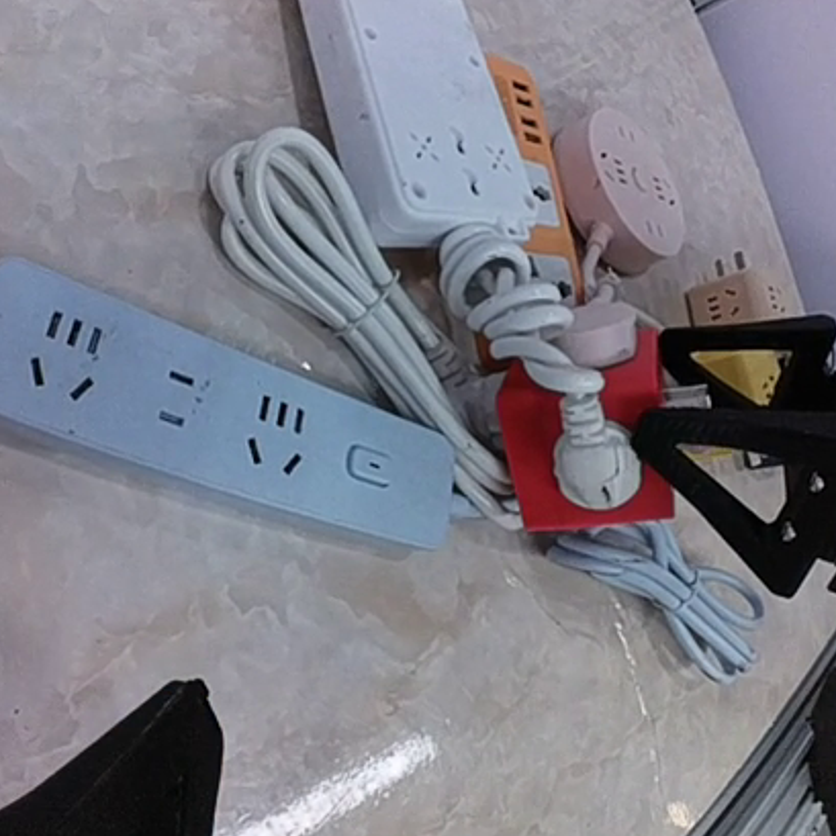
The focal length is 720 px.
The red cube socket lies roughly 17 cm from the fingertips.
